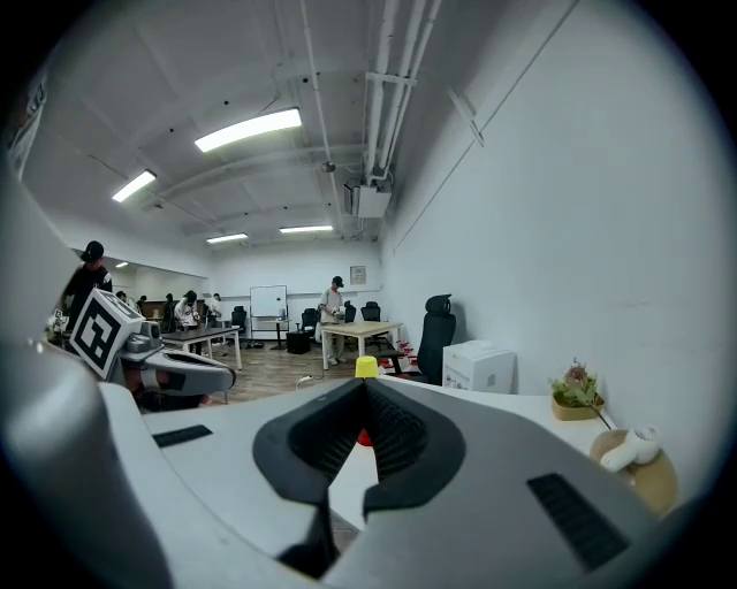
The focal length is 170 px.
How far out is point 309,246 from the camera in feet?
16.88

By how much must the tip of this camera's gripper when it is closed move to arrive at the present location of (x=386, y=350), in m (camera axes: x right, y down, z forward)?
(0.449, 1.266, 3.706)

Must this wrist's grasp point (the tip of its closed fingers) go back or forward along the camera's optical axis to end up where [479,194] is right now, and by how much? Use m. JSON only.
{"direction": "forward", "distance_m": 0.823}

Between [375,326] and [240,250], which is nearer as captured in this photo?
[375,326]

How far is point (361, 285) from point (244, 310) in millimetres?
3797

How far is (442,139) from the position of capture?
1.20 meters

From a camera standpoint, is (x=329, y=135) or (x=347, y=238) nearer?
(x=329, y=135)

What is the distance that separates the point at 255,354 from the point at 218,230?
368.8cm

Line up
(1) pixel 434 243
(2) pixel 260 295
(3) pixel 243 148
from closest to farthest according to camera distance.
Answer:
(1) pixel 434 243
(3) pixel 243 148
(2) pixel 260 295

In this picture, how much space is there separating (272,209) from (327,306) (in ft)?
9.13

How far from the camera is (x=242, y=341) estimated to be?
452.9cm

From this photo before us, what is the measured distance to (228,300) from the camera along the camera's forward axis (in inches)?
191.11

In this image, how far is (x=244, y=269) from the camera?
494.0 cm

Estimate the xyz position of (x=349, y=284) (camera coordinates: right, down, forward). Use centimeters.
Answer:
(-51.7, -22.5, 515.2)

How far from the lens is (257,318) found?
482.8 centimetres

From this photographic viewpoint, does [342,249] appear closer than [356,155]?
No

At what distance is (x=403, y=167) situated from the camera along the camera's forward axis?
7.640ft

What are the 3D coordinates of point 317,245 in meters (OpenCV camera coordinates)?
(-1.531, -1.444, 5.165)

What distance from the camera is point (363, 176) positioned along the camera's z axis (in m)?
2.50

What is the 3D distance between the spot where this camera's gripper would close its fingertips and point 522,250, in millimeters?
1003

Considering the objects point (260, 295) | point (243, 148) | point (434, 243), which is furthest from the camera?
point (260, 295)

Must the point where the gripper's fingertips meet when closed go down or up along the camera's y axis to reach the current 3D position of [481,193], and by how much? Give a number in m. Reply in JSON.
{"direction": "up", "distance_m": 0.685}

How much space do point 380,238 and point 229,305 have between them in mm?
5285

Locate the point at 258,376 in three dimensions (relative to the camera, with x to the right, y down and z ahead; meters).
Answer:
(-1.770, 1.386, 2.414)

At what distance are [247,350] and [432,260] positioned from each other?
4.75 meters

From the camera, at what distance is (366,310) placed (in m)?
4.29

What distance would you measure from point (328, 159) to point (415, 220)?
1.38 metres
